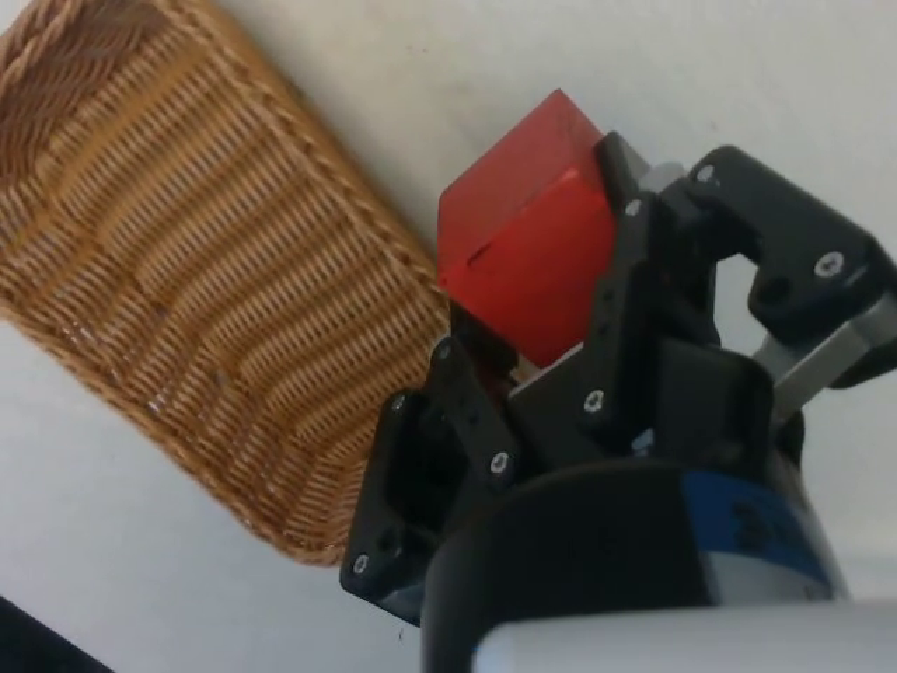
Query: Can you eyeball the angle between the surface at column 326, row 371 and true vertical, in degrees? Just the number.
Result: 88
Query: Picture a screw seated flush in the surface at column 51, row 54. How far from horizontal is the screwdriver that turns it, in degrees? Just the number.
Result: 28
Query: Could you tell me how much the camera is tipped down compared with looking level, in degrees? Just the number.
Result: 55
